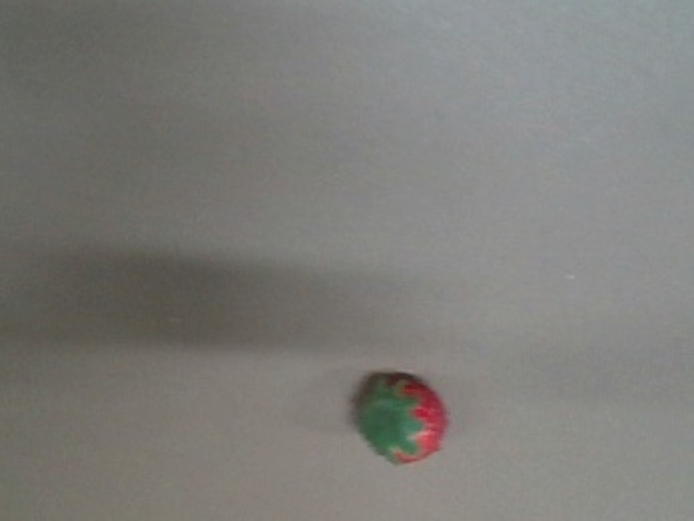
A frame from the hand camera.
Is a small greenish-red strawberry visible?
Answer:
yes
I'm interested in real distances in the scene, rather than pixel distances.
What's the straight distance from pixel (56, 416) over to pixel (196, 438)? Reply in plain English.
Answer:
I get 2.2in.
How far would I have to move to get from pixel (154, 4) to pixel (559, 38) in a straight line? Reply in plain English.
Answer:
About 5.2in.
